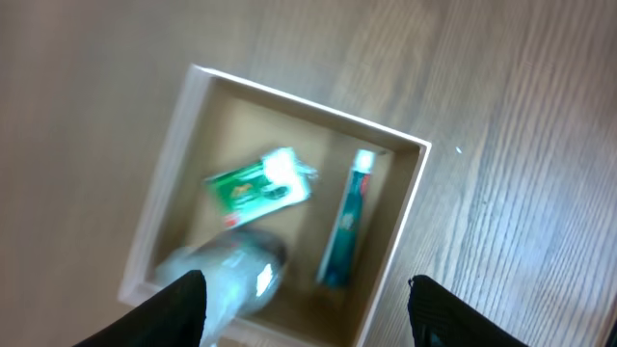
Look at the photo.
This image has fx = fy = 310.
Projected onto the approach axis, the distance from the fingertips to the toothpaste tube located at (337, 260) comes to 19.1 cm.
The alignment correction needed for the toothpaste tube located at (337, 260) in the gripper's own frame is 3.0 cm right and 15.9 cm down.
